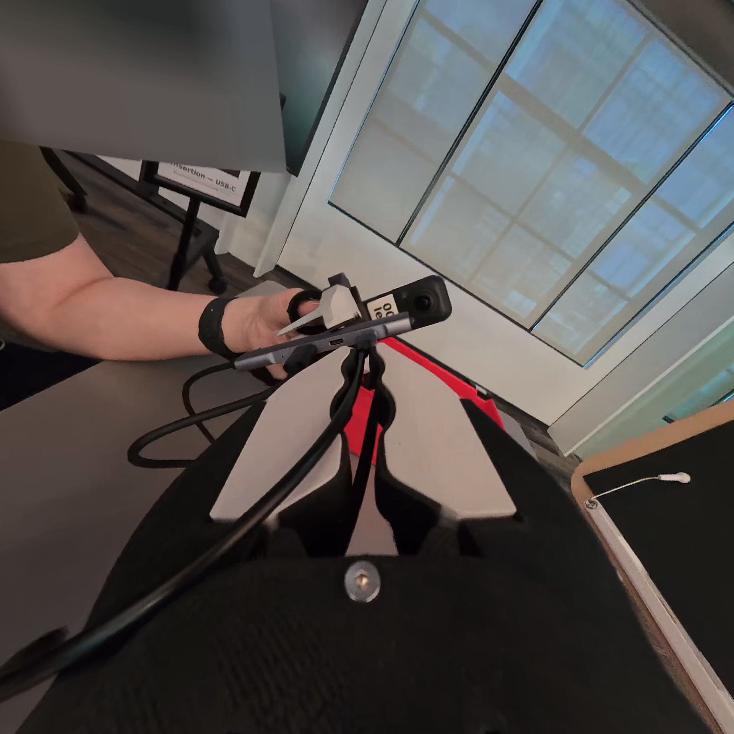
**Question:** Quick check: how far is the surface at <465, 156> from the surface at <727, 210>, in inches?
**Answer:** 84.9 in

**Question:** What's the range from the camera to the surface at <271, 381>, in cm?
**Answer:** 29.7 cm

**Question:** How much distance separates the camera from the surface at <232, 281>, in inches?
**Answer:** 89.7 in

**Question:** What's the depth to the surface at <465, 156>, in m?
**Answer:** 2.487 m

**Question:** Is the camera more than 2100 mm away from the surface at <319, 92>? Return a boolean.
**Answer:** false

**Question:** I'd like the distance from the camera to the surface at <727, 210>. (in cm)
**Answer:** 248.0 cm

